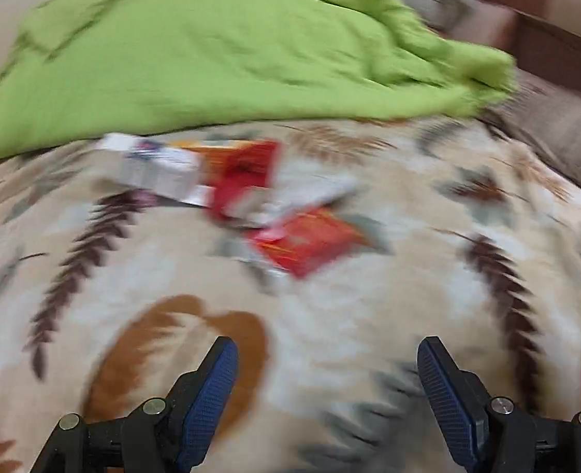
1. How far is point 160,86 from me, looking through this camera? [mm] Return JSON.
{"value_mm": 444}
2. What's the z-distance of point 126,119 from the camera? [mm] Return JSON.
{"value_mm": 431}
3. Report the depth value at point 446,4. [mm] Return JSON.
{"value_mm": 680}
